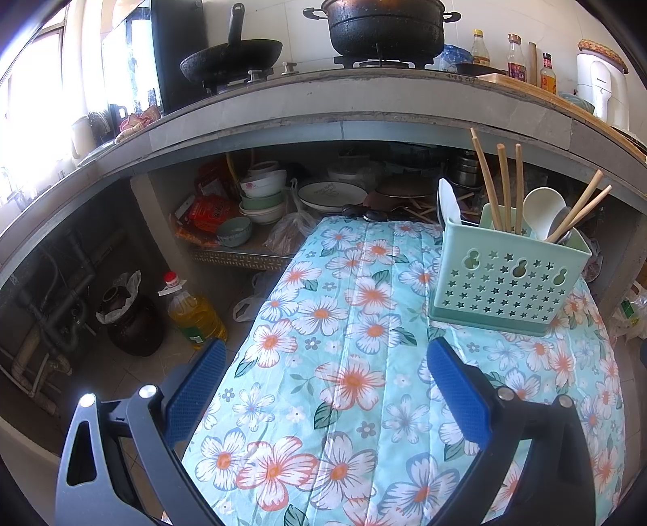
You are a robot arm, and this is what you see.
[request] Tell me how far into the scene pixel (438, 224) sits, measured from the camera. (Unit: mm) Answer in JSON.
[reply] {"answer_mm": 456}
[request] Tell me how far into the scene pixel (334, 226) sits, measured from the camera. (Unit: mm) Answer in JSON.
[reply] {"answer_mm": 470}
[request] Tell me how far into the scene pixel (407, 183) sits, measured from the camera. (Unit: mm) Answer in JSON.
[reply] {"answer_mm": 611}
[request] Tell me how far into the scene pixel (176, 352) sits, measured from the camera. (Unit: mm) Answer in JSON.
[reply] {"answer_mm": 851}
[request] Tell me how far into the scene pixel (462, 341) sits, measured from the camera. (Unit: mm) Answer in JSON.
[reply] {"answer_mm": 255}
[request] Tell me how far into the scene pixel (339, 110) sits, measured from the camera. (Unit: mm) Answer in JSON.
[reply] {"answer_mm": 297}
